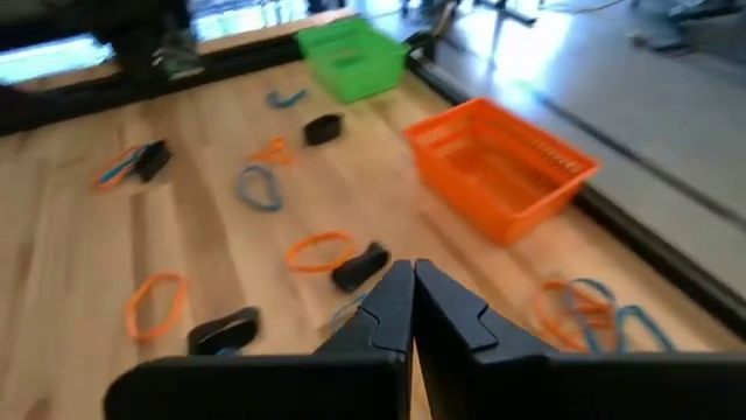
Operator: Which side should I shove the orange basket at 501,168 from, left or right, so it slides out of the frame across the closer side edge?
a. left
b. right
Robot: a. left
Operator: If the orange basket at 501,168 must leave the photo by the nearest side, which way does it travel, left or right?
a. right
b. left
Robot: a. right
